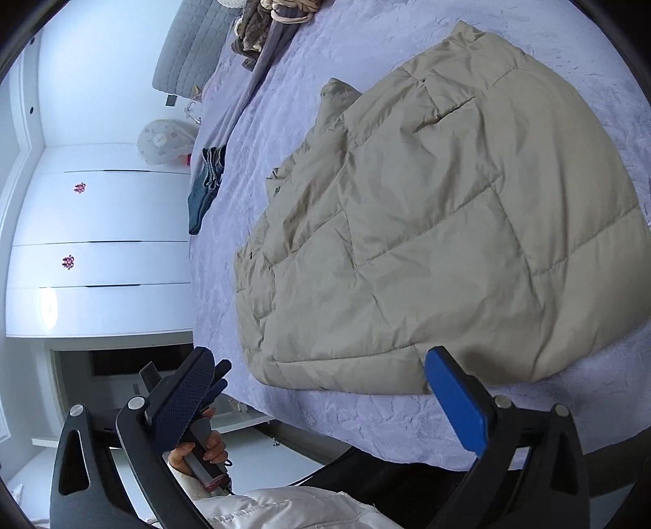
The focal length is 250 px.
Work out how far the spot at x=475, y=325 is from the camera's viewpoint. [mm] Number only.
126
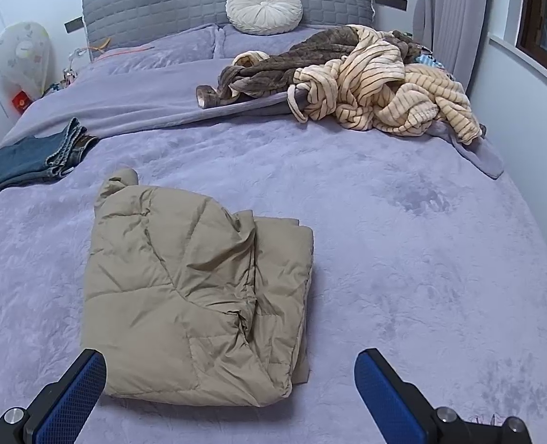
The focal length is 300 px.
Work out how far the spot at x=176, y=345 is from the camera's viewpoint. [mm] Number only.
265
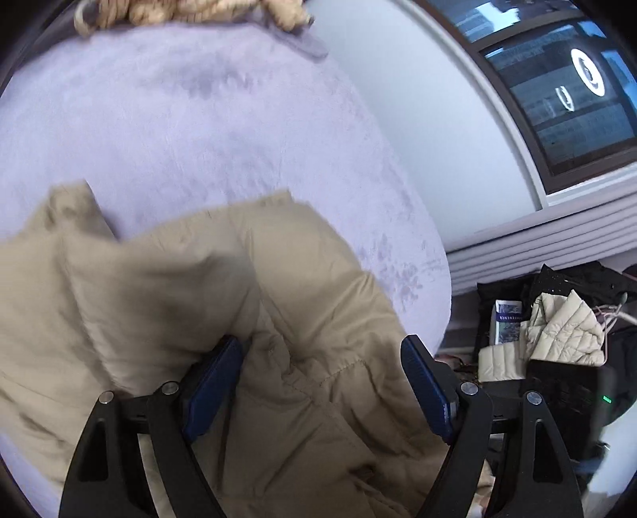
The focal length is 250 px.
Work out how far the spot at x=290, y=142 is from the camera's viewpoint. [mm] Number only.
305
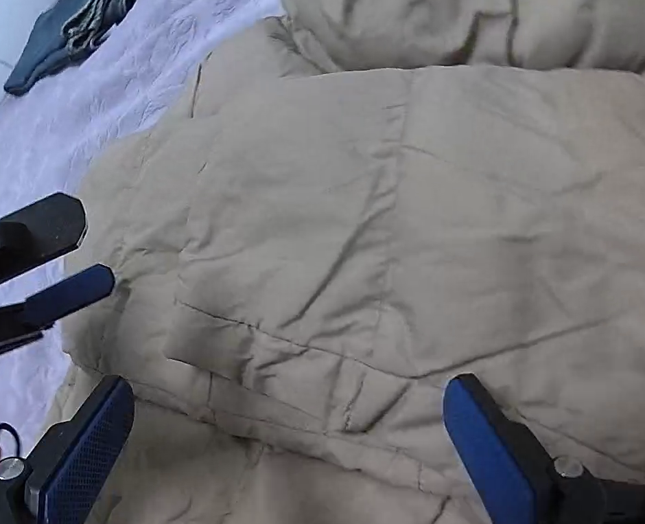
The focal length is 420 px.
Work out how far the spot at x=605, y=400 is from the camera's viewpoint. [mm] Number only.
107
